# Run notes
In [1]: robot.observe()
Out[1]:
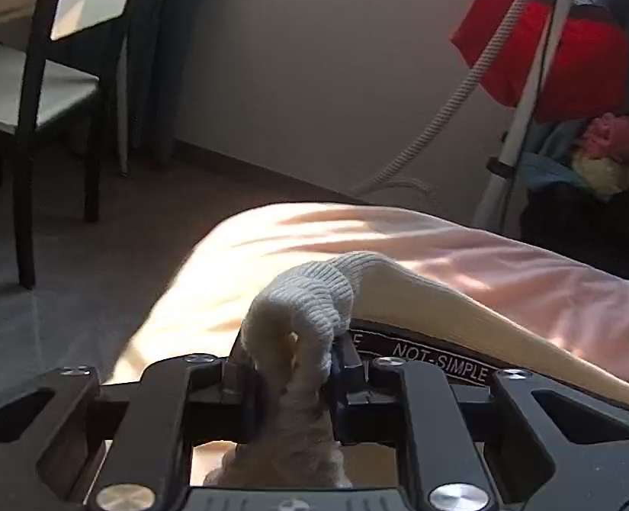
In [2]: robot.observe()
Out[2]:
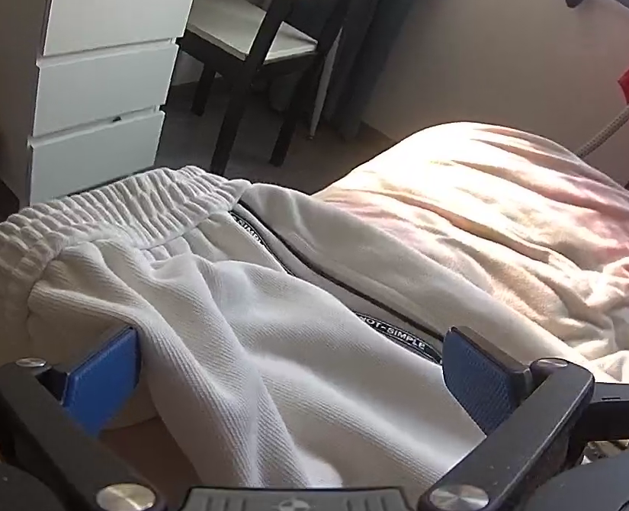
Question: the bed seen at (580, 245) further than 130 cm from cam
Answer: nope

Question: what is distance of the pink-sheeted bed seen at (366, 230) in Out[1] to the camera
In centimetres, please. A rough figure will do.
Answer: 52 cm

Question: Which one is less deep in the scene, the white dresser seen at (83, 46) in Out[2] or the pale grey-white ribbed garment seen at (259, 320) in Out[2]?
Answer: the pale grey-white ribbed garment

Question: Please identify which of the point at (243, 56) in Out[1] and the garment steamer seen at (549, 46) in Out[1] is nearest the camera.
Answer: the garment steamer seen at (549, 46) in Out[1]

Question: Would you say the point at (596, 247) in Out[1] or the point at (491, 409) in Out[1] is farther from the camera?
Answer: the point at (596, 247) in Out[1]

